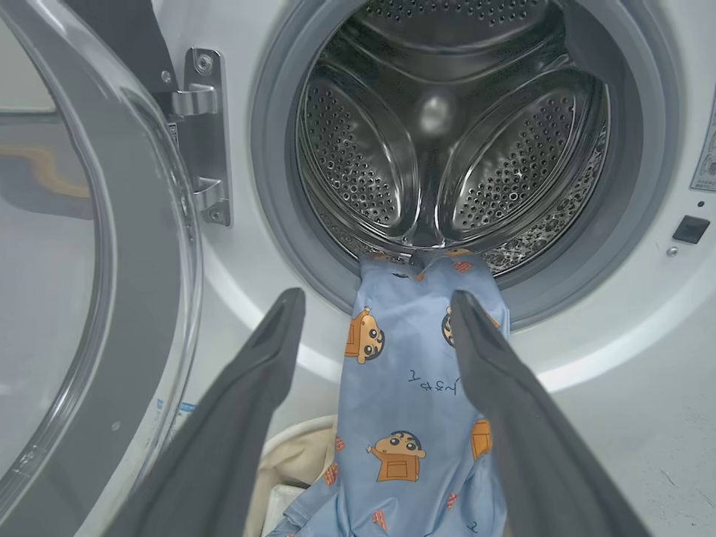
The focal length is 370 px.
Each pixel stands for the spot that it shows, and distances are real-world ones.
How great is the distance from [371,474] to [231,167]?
0.302 meters

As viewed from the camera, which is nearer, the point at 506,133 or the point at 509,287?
the point at 509,287

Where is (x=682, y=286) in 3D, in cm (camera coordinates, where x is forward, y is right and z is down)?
(28.6, 27.9, 1.6)

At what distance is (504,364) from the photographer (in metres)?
0.070

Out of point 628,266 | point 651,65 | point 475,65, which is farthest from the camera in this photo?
point 475,65

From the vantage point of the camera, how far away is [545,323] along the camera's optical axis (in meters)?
0.342

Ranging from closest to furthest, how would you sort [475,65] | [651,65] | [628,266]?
[651,65]
[628,266]
[475,65]

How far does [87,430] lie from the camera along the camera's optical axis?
0.219 metres

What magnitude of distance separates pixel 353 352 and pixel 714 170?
0.326 metres

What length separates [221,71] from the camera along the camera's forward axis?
0.854 feet

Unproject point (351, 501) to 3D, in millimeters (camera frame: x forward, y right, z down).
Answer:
(340, -5, 215)

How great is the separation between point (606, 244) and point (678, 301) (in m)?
0.087

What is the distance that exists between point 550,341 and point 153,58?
0.394m

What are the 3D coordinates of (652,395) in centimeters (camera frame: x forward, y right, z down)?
(34.3, 29.9, 13.1)

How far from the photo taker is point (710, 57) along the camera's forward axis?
0.666 ft

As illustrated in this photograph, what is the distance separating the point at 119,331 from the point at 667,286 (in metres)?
0.413

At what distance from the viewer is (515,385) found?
65 mm

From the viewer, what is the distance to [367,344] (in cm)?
34.7

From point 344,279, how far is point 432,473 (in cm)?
20.4

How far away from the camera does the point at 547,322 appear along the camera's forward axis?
1.116 ft

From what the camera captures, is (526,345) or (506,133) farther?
(506,133)

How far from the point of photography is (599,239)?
293mm

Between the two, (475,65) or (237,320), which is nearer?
(237,320)
